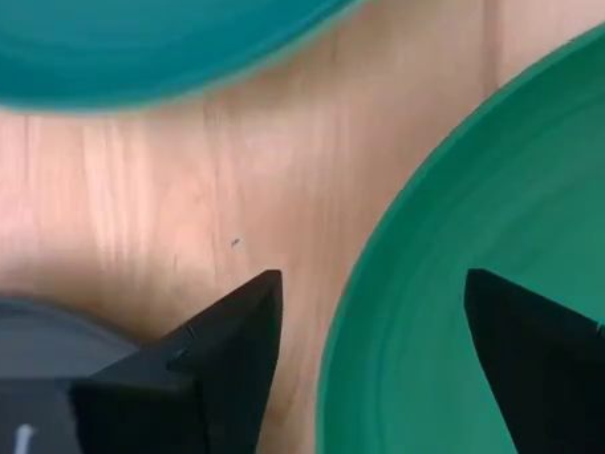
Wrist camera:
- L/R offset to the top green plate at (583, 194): 0.07 meters to the right.
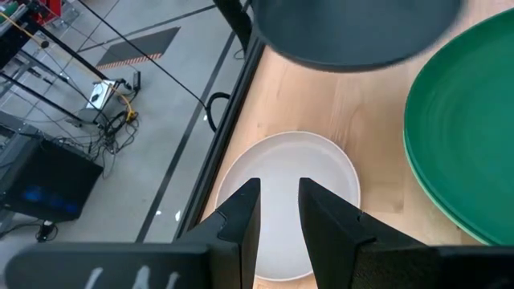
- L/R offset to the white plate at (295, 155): 0.04 meters to the right.
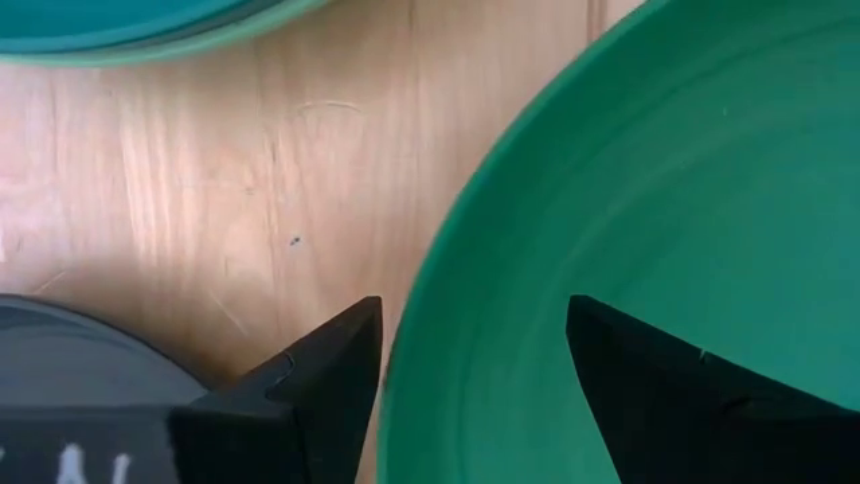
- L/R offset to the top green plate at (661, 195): 0.05 meters to the right.
